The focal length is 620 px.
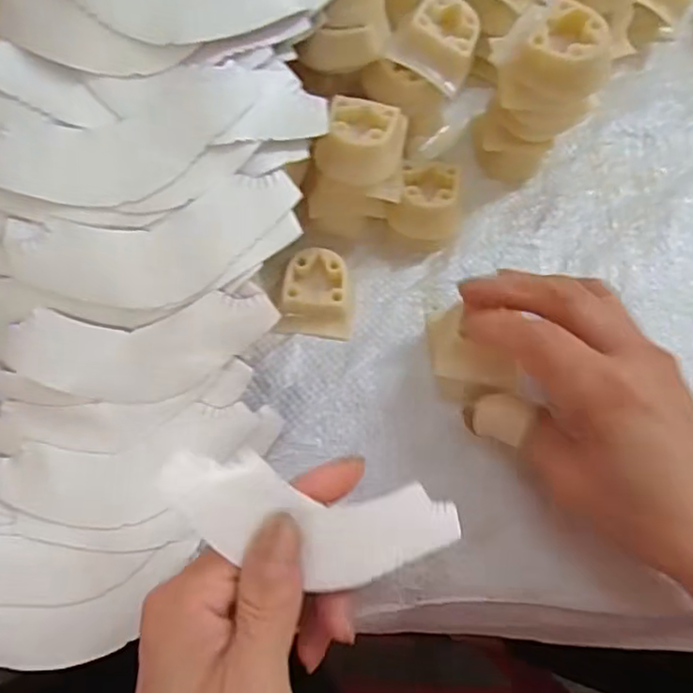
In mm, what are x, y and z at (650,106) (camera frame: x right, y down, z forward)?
(179, -141, 367)

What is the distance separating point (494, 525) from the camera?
27.6 centimetres

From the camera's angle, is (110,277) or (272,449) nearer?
(110,277)

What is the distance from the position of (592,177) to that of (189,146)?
0.742ft

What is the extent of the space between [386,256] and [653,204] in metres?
0.153

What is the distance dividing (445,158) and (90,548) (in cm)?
26.7

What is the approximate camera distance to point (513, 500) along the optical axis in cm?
27.8

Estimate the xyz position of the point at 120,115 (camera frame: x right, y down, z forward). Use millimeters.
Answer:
(-90, -92, 247)

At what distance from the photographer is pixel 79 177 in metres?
0.247

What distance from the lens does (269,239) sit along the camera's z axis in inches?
9.62

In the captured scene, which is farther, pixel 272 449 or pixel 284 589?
pixel 272 449

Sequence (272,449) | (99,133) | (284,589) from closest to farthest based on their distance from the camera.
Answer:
(284,589)
(99,133)
(272,449)

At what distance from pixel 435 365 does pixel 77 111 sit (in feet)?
0.620

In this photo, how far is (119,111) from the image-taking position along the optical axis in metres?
0.247

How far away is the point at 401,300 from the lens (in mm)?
317

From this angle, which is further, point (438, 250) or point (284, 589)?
point (438, 250)

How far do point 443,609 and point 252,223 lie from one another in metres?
0.198

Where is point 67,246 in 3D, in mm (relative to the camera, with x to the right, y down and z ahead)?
(-112, -40, 250)

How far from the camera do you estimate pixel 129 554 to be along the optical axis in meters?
0.261

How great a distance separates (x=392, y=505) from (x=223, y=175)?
14.4 cm

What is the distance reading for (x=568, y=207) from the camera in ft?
1.119

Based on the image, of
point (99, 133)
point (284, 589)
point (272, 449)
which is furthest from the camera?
point (272, 449)

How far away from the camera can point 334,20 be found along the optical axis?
0.277 meters
